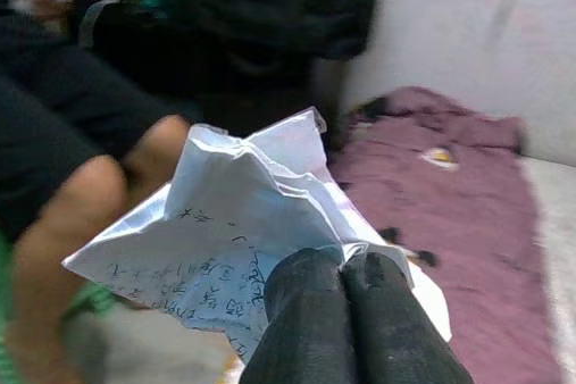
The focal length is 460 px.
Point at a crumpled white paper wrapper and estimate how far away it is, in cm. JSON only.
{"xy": [230, 238], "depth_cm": 10.7}
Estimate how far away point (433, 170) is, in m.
1.04
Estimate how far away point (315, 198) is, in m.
0.10
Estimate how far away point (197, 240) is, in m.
0.11
